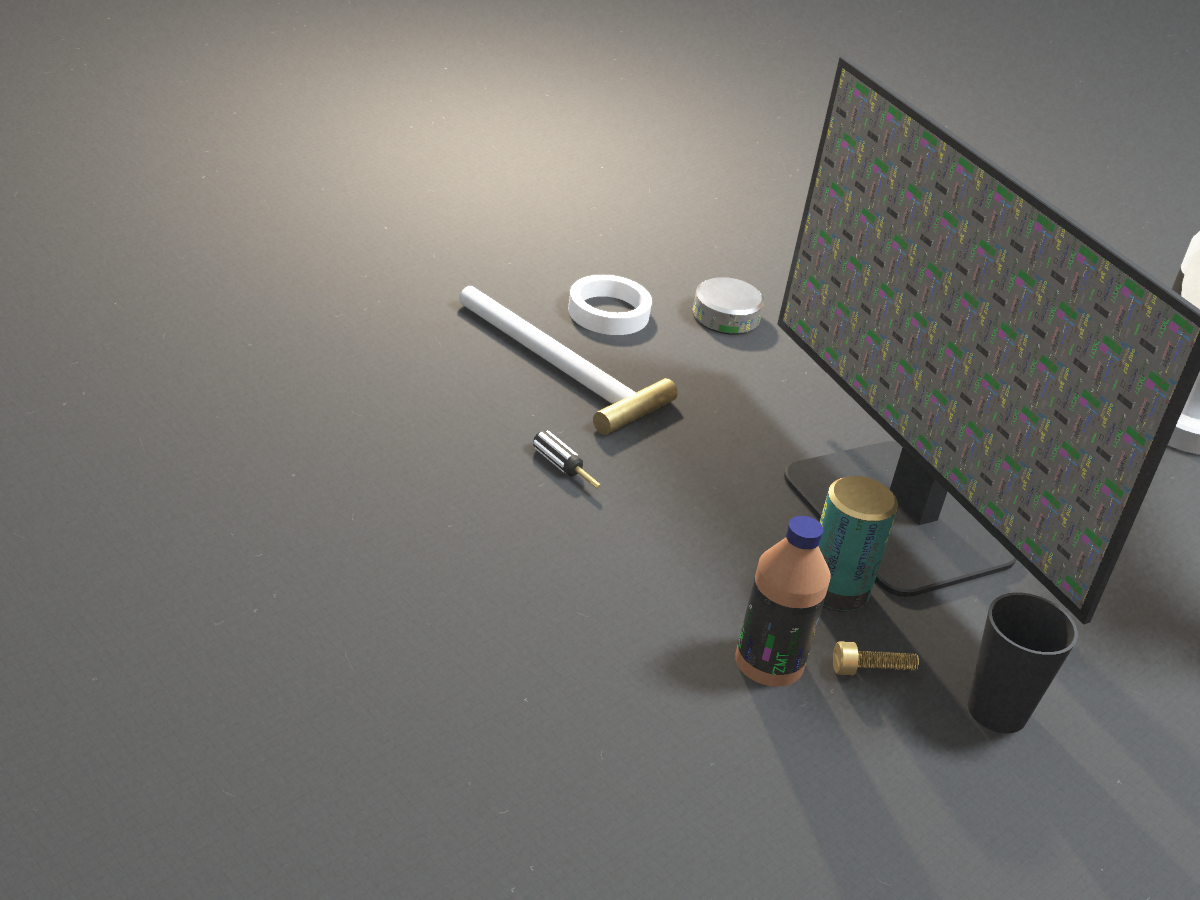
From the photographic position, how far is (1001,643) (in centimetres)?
132.1

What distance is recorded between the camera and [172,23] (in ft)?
7.870

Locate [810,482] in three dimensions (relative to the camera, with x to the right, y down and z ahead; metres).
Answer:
(0.224, 0.035, 1.631)

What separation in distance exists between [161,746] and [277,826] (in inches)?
5.00

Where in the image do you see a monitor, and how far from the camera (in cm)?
(979, 354), 144.8 cm

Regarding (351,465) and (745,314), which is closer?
(351,465)

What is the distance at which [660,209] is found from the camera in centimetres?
210.9

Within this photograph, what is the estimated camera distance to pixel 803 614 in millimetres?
1340

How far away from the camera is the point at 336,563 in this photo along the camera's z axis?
4.749ft

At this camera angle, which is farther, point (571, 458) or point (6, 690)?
point (571, 458)

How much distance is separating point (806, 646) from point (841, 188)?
19.76 inches

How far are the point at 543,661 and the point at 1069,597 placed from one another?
0.484 meters

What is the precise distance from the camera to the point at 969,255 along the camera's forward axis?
1.435 meters

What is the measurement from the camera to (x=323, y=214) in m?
1.977

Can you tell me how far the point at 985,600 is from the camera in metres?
1.527

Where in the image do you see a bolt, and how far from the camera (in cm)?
(869, 659), 140.8 cm

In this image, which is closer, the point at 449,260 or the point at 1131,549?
the point at 1131,549

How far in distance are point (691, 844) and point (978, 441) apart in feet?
1.631

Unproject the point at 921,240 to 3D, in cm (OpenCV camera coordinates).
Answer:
(31.3, -20.4, 149.2)
